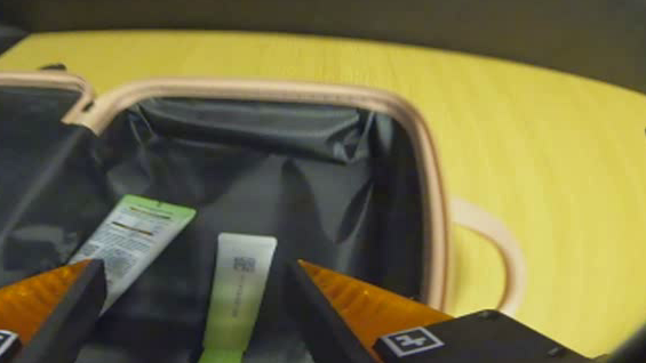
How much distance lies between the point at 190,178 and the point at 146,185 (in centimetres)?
3.1

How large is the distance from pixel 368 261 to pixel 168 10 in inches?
15.79

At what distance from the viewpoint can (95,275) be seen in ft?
0.366

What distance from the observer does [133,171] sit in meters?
0.214

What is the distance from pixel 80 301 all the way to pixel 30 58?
0.431 m

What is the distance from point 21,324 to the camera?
0.204 ft

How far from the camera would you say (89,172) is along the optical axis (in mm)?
185

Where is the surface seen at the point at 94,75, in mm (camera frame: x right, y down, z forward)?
(-244, -135, 304)

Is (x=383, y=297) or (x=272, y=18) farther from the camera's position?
(x=272, y=18)

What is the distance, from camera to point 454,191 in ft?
0.960

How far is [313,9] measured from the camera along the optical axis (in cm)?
37.1

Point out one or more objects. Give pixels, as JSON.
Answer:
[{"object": "white tube", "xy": [132, 240]}]

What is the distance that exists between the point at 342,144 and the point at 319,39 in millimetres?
226

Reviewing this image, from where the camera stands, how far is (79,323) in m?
0.089

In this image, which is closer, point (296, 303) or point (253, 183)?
point (296, 303)

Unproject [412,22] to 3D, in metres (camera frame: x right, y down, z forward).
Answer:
(0.136, -0.216, 0.383)

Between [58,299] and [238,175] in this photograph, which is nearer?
[58,299]

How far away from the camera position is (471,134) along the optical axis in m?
0.350
